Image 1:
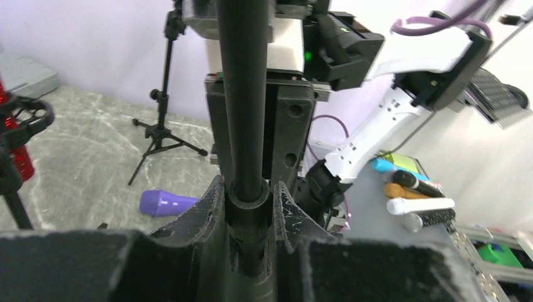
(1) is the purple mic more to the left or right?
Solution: left
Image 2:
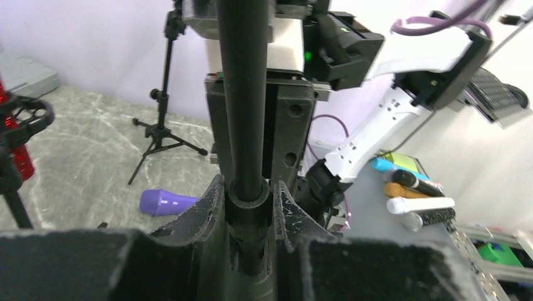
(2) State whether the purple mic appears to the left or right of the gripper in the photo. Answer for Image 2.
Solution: left
